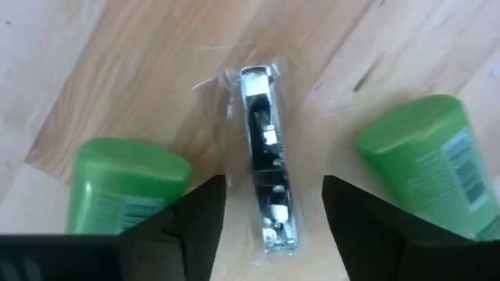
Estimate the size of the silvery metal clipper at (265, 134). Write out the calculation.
Actual span ≈ 7.6 cm
Edges: (256, 65), (281, 251)
Apparent span = √((281 - 256)² + (251 - 65)²) = 188 px
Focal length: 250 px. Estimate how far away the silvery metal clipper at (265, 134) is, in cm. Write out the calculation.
Depth = focal length · actual span / apparent span = 250 · 7.6 / 188 = 10.1 cm
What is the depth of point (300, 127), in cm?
10.4
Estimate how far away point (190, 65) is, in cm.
9.4
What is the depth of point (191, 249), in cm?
6.6
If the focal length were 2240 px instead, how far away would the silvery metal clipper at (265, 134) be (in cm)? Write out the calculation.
Depth = focal length · actual span / apparent span = 2240 · 7.6 / 188 = 90.6 cm
